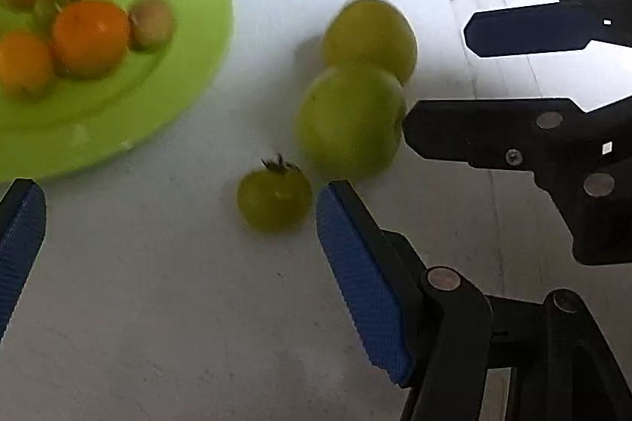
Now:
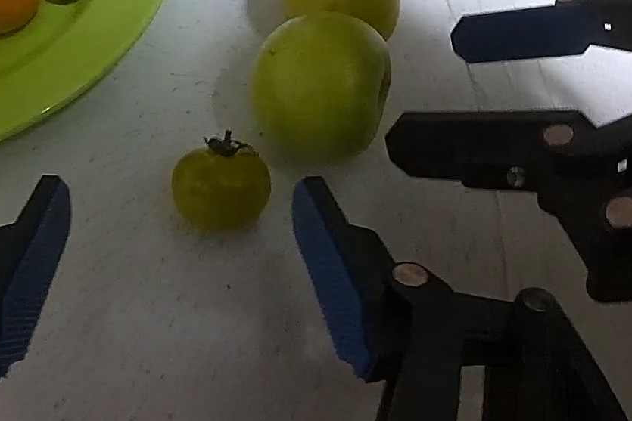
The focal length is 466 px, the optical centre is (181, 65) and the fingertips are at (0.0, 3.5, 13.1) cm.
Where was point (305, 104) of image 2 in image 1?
[339, 137]
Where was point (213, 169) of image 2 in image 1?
[268, 183]
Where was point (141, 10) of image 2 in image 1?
[209, 59]
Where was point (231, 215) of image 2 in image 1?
[282, 226]
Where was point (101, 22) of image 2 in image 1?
[176, 69]
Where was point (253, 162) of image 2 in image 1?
[300, 180]
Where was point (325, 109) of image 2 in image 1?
[355, 140]
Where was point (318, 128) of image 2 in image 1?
[349, 155]
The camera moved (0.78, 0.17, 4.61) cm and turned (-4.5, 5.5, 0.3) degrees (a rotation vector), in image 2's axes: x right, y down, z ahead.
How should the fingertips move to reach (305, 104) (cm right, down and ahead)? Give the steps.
In image 1: (339, 137)
Lens distortion: too large to triangulate
Depth ≈ 13.3 cm
Right of the camera = (x - centre x) * depth / focal length = (305 - 181) * 13.3 / 466 = 3.5 cm
Down from the camera = (y - centre y) * depth / focal length = (104 - 65) * 13.3 / 466 = 1.1 cm
Offset = (right, down, depth) - fingertips = (3.5, 1.1, 13.3) - (0.0, 3.5, 13.1) = (3.5, -2.4, 0.2) cm
Between the fingers? no
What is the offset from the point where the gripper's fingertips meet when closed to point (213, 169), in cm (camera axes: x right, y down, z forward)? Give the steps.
In image 1: (268, 183)
Lens distortion: too large to triangulate
Depth ≈ 13.2 cm
Right of the camera = (x - centre x) * depth / focal length = (213 - 181) * 13.2 / 466 = 0.9 cm
Down from the camera = (y - centre y) * depth / focal length = (169 - 65) * 13.2 / 466 = 2.9 cm
Offset = (right, down, depth) - fingertips = (0.9, 2.9, 13.2) - (0.0, 3.5, 13.1) = (0.9, -0.6, 0.1) cm
Between the fingers? yes
